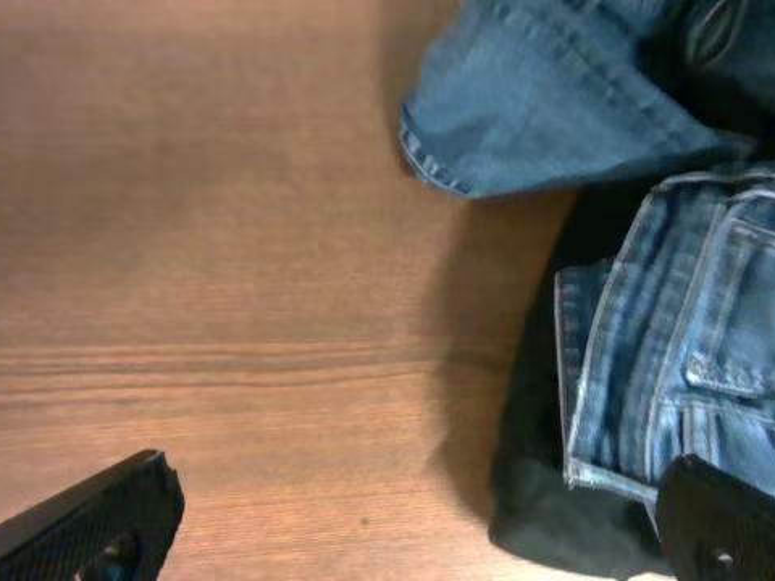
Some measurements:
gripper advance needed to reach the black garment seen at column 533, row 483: 14cm
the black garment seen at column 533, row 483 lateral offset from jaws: right: 6cm
